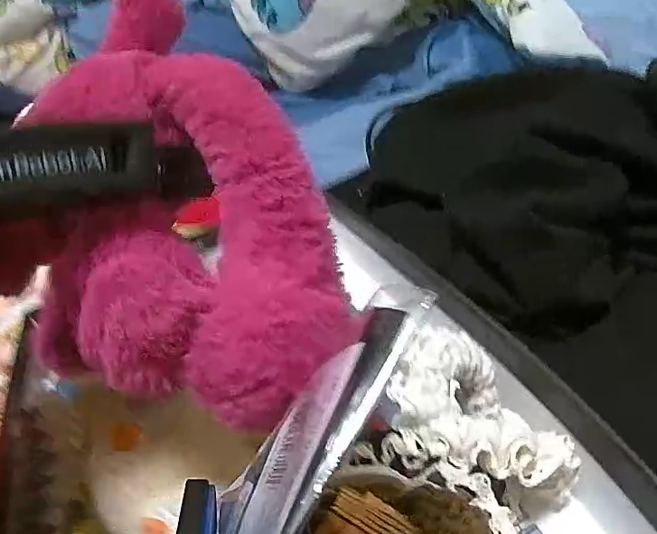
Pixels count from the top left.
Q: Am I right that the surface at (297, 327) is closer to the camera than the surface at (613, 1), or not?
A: Yes
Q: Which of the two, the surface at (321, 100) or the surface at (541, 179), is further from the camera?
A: The surface at (321, 100)
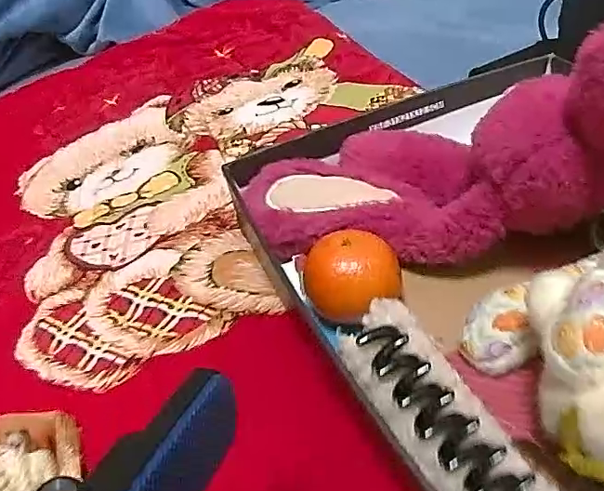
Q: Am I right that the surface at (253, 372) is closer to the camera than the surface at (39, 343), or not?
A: Yes
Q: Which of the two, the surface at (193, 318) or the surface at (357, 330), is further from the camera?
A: The surface at (193, 318)
